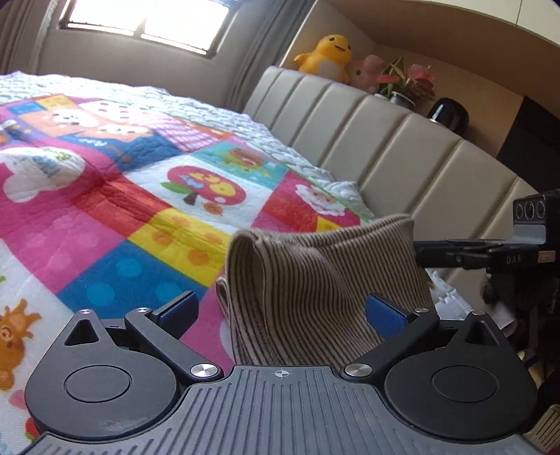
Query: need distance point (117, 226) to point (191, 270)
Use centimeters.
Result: Just about 9 centimeters.
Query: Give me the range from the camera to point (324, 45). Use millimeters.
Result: Roughly 1117 millimeters from the viewpoint.
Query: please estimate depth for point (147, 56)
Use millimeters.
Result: It's roughly 1407 millimeters from the lens.
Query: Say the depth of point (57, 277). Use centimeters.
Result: Close to 15 centimeters.
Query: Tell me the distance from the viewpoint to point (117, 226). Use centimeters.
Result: Maybe 23 centimeters.
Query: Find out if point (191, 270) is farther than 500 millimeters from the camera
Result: No
